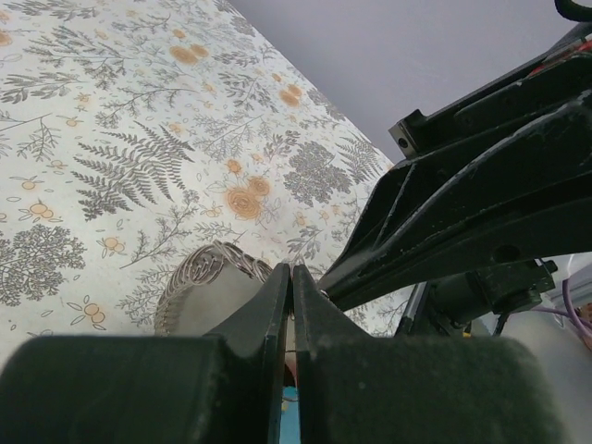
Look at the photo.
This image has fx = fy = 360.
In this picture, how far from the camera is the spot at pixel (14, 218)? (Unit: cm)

The depth is 27.0 centimetres.

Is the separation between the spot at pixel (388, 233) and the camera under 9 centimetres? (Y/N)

N

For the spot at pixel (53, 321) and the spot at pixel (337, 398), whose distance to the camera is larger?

The spot at pixel (53, 321), I'd say.

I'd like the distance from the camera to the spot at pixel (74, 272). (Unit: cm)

I'd estimate 27.2 centimetres.

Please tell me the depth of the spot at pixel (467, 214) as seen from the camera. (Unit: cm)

Approximately 12.8 centimetres.

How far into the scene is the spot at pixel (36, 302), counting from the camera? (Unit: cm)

It's roughly 24.8 centimetres from the lens.

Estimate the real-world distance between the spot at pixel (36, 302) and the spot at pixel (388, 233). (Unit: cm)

Close to 24.5 centimetres.

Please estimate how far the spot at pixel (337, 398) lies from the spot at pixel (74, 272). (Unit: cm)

Close to 29.7 centimetres.

